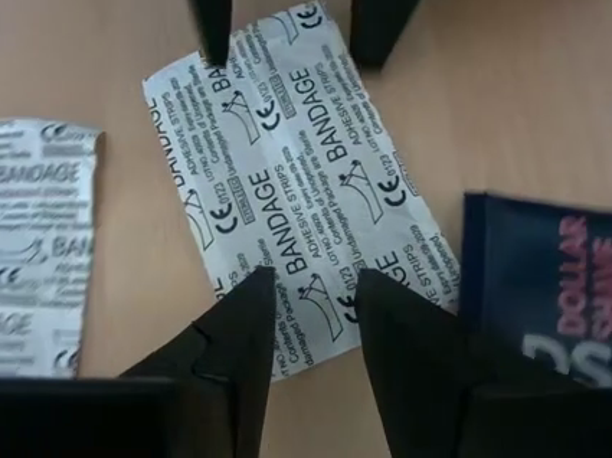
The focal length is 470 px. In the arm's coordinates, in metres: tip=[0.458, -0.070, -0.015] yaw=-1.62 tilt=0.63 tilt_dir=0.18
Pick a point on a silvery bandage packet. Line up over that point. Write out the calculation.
Silvery bandage packet: pixel (306, 206)
Spot straight below the gripper: (316, 287)
Error right in the picture ≈ -0.002 m
Error up in the picture ≈ 0.020 m
Picture right, in the arm's axes = (cos(yaw), sin(yaw)) = (cos(-1.62), sin(-1.62)) = (-0.049, -0.999)
Picture up, in the arm's axes = (-sin(yaw), cos(yaw)) = (0.999, -0.049)
Move = error right * picture right + error up * picture up = -0.002 * (-0.049, -0.999) + 0.020 * (0.999, -0.049) = (0.020, 0.001) m
New position = tip + move = (0.458, -0.070) + (0.020, 0.001) = (0.478, -0.069) m
Length of the move = sqrt(0.020^2 + 0.001^2) = 0.02002 m
Lined up to begin with (within 0.02 m)? 0.02002 >= 0.02, so no
